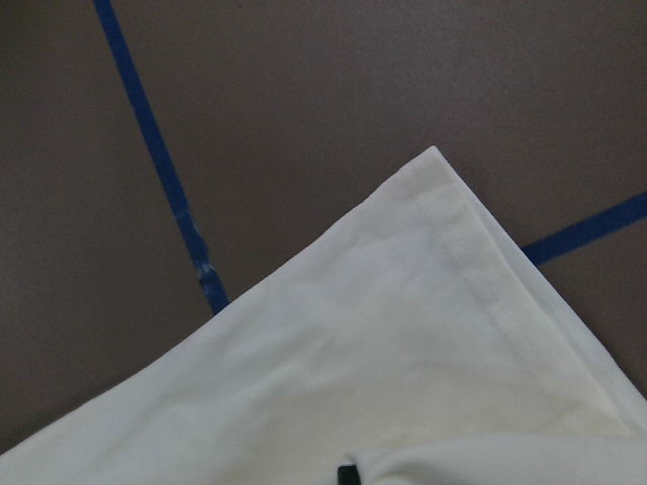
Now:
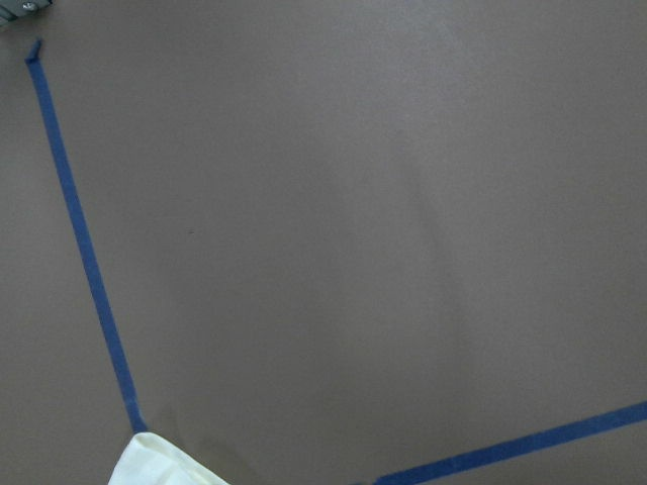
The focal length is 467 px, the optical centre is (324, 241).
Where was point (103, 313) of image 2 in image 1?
[144, 122]
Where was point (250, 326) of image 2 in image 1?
[321, 100]
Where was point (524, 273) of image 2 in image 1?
out of view
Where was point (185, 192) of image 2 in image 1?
out of view
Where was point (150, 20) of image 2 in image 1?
out of view
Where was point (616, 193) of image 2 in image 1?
out of view
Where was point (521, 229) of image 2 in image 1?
out of view
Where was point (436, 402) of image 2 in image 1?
[583, 142]
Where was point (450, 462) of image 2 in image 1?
[618, 215]
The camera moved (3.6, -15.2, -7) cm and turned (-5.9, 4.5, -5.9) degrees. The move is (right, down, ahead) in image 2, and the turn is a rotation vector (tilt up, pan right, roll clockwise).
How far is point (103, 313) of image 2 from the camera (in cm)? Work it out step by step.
Same point in image 1: (144, 122)
Lens distortion: small
With the camera's turn undone = (144, 122) rotated by (5.9, -4.5, 5.9) degrees = (110, 43)
Disparity in y = 43 - 313 = -270 px
Pixels from centre = 43 - 241 = -198 px
Depth = (focal length · move down - pixels from centre · move ahead) / disparity = (467 · (-15.2) - (-198) · (-7)) / (-270) = (-7098.4 - 1386) / (-270) = -8484.4 / (-270) = 31.4 cm
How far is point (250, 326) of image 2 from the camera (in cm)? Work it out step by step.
Same point in image 1: (321, 100)
Lens distortion: small
With the camera's turn undone = (321, 100) rotated by (5.9, -4.5, 5.9) degrees = (301, 44)
Disparity in y = 44 - 326 = -282 px
Pixels from centre = 44 - 241 = -197 px
Depth = (focal length · move down - pixels from centre · move ahead) / disparity = (467 · (-15.2) - (-197) · (-7)) / (-282) = (-7098.4 - 1379) / (-282) = -8477.4 / (-282) = 30.1 cm
